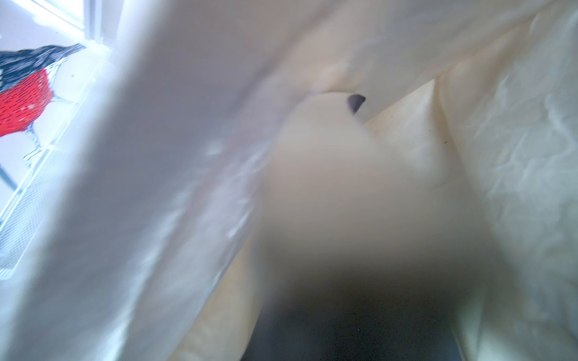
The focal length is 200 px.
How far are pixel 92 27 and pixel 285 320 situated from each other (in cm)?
74.9

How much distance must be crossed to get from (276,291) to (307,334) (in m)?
0.04

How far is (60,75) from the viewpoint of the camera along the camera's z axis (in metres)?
0.51

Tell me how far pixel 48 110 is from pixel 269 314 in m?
0.70

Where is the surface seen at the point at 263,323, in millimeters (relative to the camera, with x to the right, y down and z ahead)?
(-17, 98, 146)

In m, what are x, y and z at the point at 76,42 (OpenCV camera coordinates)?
(-0.560, -0.334, 0.535)

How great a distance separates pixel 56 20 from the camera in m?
0.51

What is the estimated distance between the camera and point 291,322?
0.433 ft

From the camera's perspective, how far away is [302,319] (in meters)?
0.07

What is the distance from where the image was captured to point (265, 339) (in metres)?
0.06

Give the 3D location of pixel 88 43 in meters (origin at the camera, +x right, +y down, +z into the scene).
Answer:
(-0.535, -0.337, 0.543)

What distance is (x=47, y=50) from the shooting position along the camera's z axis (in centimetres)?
49.8

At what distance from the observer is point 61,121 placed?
1.628ft

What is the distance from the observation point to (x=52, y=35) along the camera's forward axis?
1.664 ft

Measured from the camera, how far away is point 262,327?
0.479ft

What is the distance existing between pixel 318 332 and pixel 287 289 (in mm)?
21
